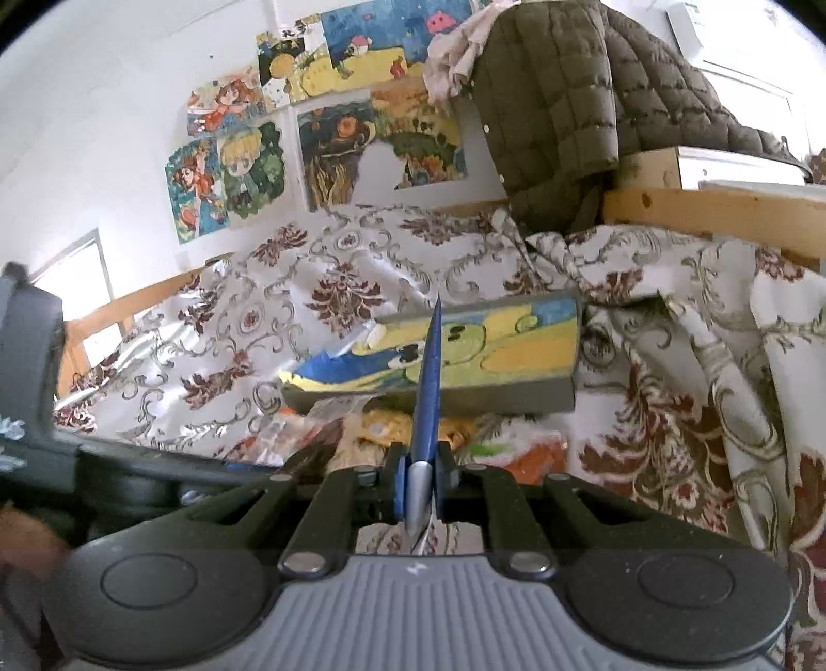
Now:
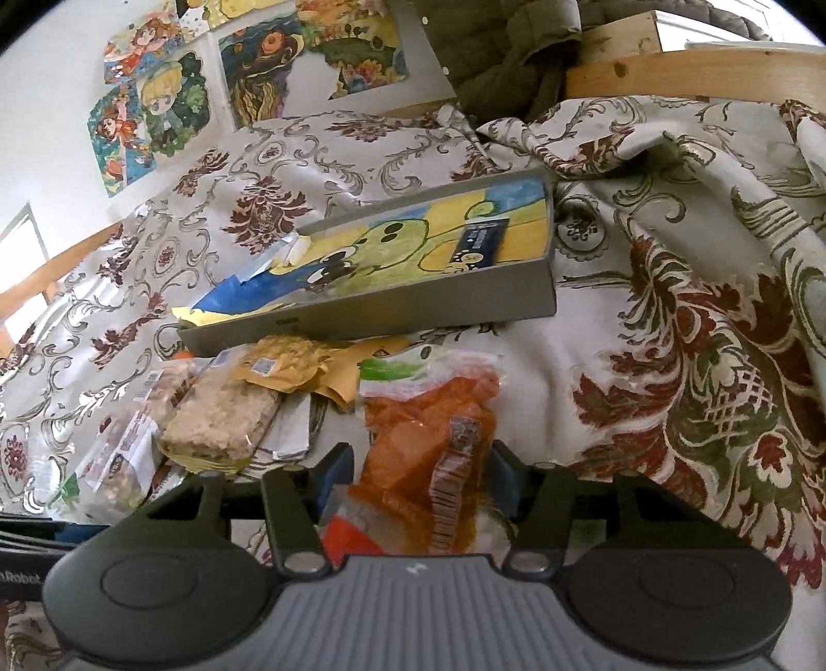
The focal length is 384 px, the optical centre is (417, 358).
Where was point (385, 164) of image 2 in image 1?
[450, 268]
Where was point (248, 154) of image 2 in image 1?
[326, 236]
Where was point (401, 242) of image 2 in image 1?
[465, 343]
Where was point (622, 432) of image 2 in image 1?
[609, 480]
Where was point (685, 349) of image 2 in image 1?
[650, 436]
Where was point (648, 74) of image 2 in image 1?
[668, 207]
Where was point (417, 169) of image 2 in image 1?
[476, 275]
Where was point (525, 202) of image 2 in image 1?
[562, 318]
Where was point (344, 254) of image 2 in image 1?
[416, 346]
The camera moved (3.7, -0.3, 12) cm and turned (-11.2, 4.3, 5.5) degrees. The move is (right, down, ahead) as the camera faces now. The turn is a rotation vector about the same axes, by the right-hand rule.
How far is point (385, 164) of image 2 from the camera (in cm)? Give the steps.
Match in image 1: (450, 268)
Lens distortion: too large to triangulate
Depth ≈ 55.9 cm
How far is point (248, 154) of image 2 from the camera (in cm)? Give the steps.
Match in image 1: (326, 236)
Lens distortion: too large to triangulate
Depth ≈ 64.4 cm
